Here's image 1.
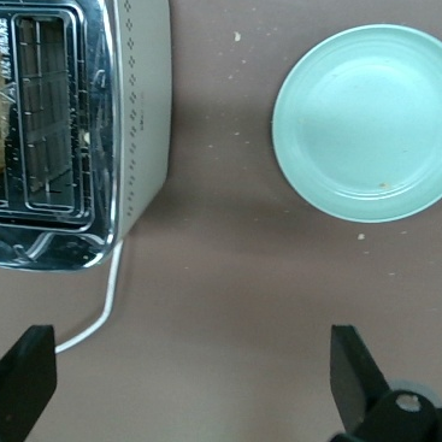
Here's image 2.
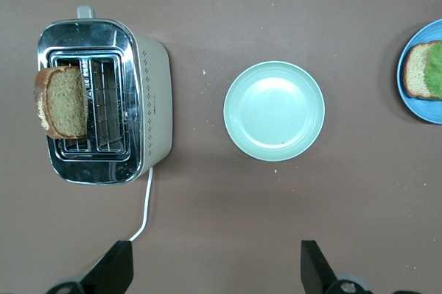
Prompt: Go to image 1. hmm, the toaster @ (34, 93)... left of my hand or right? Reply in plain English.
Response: In the photo, the toaster @ (34, 93) is found to the left of the gripper.

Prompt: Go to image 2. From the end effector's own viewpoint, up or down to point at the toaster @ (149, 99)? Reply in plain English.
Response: To face the toaster @ (149, 99) head-on, the arm should shift in its camera frame up.

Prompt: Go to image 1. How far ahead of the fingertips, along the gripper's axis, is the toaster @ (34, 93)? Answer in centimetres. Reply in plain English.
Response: Along where the gripper points, the separation between its tips and the toaster @ (34, 93) is 18.7 cm.

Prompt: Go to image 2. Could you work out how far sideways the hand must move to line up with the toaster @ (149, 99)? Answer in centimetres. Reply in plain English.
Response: The lateral move that lines the hand up with the toaster @ (149, 99) is 12.8 cm left.

